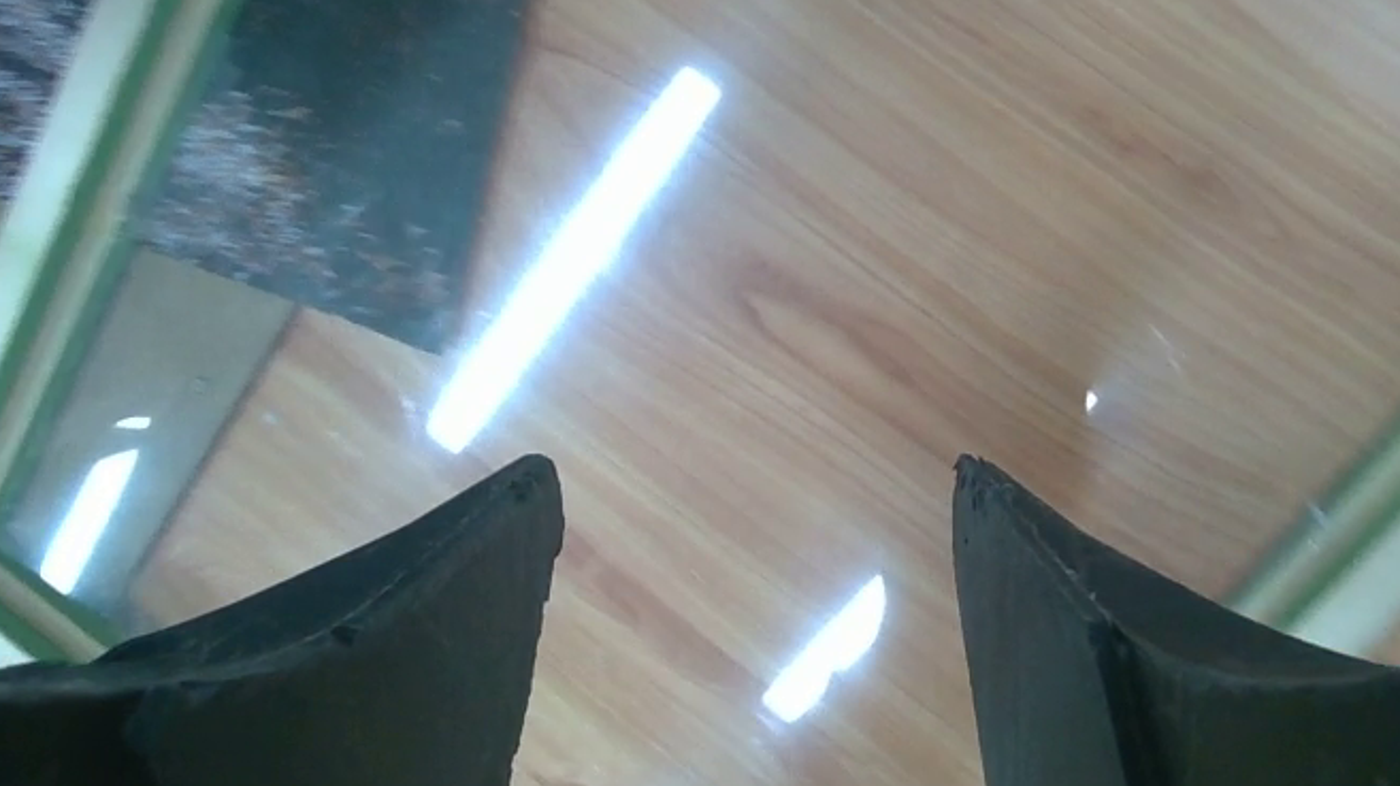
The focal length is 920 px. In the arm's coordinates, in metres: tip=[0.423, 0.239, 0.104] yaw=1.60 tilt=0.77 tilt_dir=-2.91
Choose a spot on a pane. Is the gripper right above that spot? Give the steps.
Pane: pixel (1051, 167)
Going straight down, the gripper lands at: (829, 397)
Gap right in the picture ≈ 0.053 m
Gap up in the picture ≈ 0.055 m
Picture right, in the arm's axes = (cos(yaw), sin(yaw)) = (cos(1.60), sin(1.60)) = (-0.029, 1.000)
Picture up, in the arm's axes = (-sin(yaw), cos(yaw)) = (-1.000, -0.029)
Move = gap right · picture right + gap up · picture up = 0.053 · (-0.029, 1.000) + 0.055 · (-1.000, -0.029) = (-0.057, 0.051) m
Target = tip + move = (0.423, 0.239) + (-0.057, 0.051) = (0.366, 0.290) m
Distance to move = √((-0.057)² + 0.051²) = 0.076 m
Lined up (within 0.02 m)? 0.076 ≥ 0.02, so no
